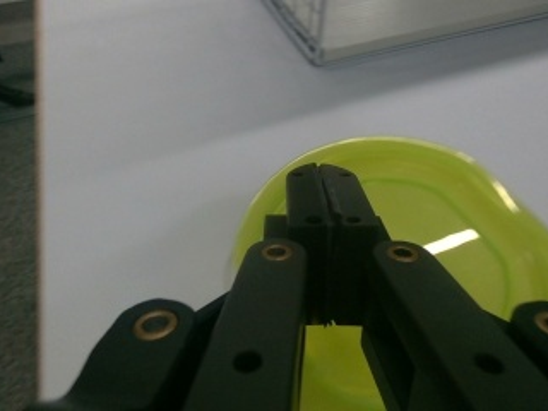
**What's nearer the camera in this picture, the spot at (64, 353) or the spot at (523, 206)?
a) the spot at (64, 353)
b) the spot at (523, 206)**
a

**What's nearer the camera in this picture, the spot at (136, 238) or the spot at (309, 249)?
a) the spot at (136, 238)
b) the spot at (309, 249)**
b

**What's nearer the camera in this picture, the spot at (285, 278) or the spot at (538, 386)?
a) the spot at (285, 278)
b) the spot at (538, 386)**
b

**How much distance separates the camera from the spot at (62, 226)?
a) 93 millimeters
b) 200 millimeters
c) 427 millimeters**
b

